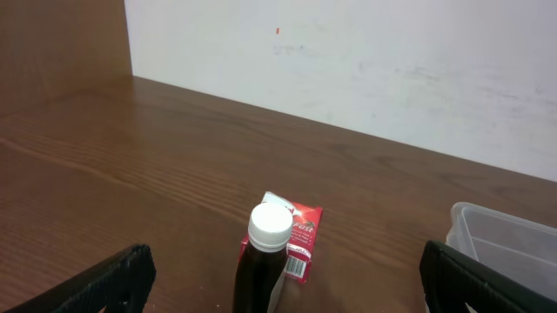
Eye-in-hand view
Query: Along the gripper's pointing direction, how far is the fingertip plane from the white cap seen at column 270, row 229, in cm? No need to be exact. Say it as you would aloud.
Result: Seven centimetres.
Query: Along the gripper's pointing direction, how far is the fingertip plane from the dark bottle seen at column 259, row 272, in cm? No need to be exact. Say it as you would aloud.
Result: Seven centimetres.
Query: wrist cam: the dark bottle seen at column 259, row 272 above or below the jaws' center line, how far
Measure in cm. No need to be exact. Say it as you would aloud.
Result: Down: nine centimetres.
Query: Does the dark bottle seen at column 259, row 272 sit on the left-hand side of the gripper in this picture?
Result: Yes.
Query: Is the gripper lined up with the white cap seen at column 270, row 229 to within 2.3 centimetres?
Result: No.
